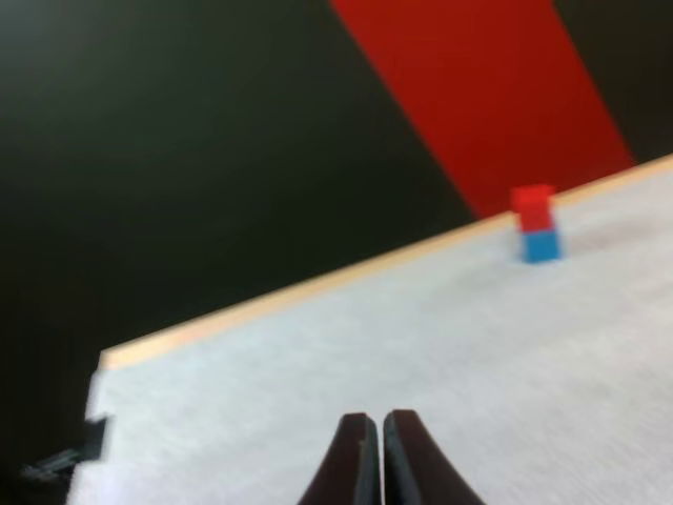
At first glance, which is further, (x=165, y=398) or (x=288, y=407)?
(x=165, y=398)

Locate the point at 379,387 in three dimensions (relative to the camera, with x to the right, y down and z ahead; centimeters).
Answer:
(2.8, 11.7, 60.4)

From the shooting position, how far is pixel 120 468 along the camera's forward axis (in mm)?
602

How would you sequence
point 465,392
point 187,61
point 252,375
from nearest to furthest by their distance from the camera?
1. point 465,392
2. point 252,375
3. point 187,61

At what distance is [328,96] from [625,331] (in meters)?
0.593

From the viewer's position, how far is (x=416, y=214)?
112.9cm

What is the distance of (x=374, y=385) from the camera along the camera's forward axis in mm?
607

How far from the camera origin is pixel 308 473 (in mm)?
535

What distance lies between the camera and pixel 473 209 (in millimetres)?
1156

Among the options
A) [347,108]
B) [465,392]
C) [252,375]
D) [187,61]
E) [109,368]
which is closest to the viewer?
[465,392]

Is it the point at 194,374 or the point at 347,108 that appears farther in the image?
the point at 347,108

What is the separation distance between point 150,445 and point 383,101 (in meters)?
0.638

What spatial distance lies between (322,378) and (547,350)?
0.216m

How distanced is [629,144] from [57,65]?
94.6 centimetres

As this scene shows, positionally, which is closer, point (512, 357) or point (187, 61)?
point (512, 357)

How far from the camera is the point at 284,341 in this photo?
71.0cm

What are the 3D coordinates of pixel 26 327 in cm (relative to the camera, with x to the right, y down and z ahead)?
(-51.9, 10.2, 103.8)

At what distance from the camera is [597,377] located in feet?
1.787

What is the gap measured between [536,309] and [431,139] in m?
0.502

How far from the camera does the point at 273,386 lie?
0.647m

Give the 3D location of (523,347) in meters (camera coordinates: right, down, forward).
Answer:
(0.162, 0.078, 0.599)

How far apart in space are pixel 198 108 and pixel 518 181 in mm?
569

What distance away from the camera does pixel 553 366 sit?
56.8cm
